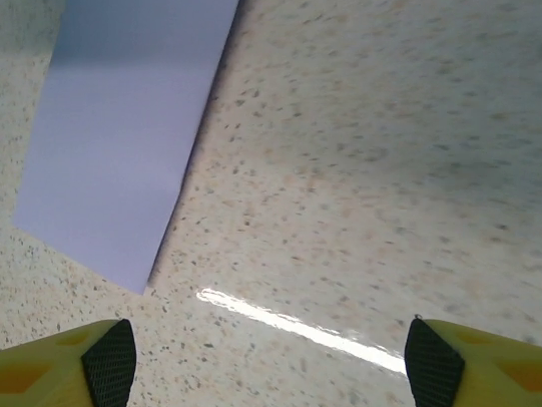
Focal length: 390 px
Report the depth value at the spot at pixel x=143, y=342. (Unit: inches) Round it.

9

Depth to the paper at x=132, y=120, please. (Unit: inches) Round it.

9

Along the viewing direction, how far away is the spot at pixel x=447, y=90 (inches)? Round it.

6

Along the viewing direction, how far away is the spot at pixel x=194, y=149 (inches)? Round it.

8

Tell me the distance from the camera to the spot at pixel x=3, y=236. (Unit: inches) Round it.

11

